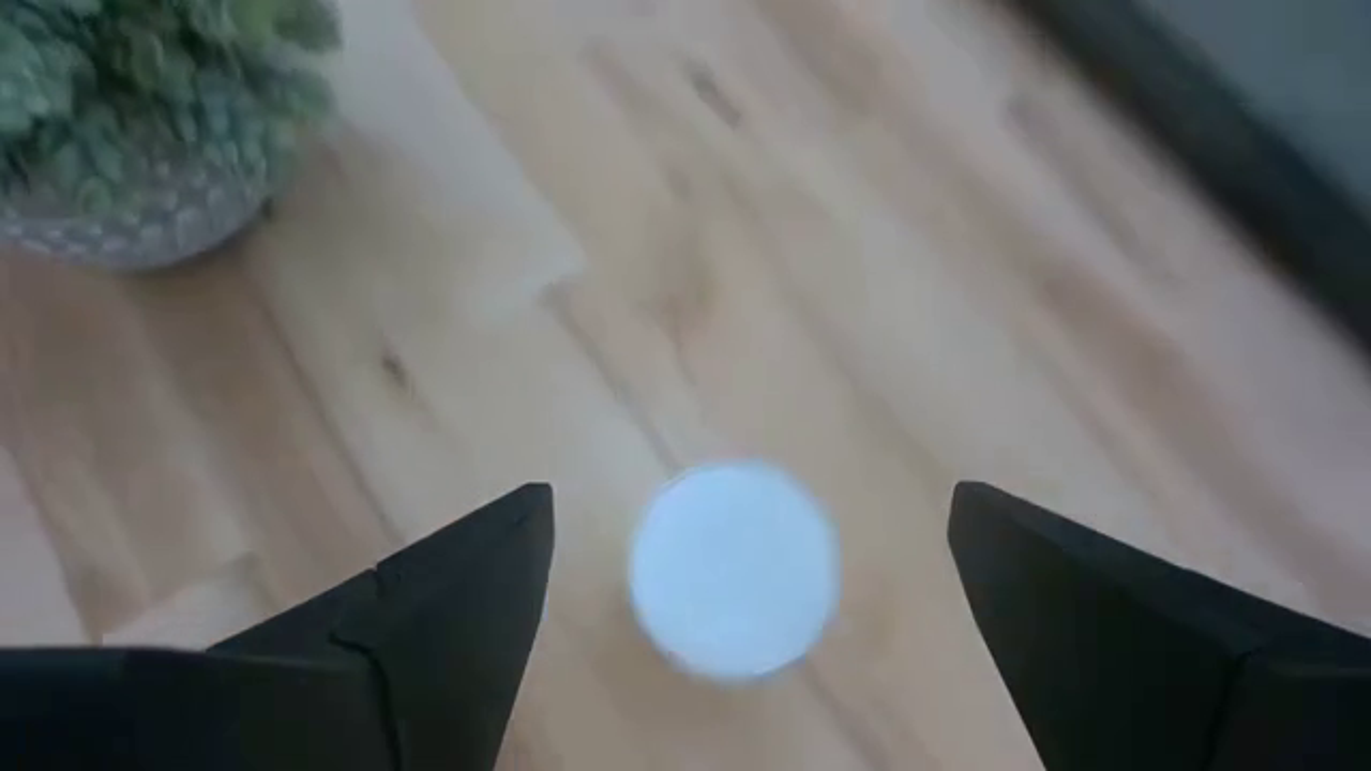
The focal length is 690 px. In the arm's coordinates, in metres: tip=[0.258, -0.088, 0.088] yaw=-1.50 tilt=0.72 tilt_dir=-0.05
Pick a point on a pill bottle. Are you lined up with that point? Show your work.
Pill bottle: pixel (731, 570)
Where the gripper would land if it went straight down: (719, 539)
Offset right in the picture ≈ 0.002 m
Offset up in the picture ≈ -0.006 m
Picture right, in the arm's axes = (cos(yaw), sin(yaw)) = (cos(-1.50), sin(-1.50)) = (0.071, -0.997)
Picture up, in the arm's axes = (-sin(yaw), cos(yaw)) = (0.997, 0.071)
Move = offset right × picture right + offset up × picture up = 0.002 × (0.071, -0.997) + (-0.006) × (0.997, 0.071) = (-0.006, -0.002) m
Goal = tip + move = (0.258, -0.088) + (-0.006, -0.002) = (0.252, -0.090) m
Distance to move = √((-0.006)² + (-0.002)²) = 0.006 m
Lined up (within 0.02 m)? 0.006 < 0.02, so yes
